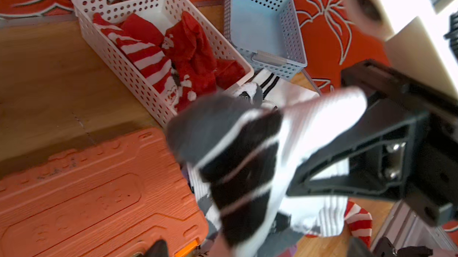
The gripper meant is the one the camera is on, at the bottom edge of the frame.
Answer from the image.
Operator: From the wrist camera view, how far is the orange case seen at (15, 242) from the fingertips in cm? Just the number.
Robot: 32.8
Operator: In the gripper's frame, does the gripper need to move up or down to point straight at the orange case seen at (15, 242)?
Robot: down
